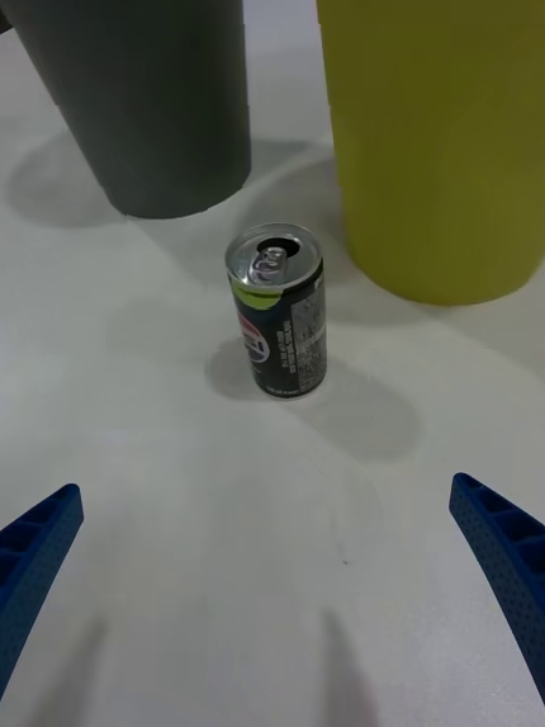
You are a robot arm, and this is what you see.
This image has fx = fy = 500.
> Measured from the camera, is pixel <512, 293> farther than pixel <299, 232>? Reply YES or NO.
YES
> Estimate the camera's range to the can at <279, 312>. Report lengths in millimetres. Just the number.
261
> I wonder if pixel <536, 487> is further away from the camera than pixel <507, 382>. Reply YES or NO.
NO
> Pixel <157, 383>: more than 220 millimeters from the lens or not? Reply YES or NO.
YES
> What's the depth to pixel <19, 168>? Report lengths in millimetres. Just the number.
564
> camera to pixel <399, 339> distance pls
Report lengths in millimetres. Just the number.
351
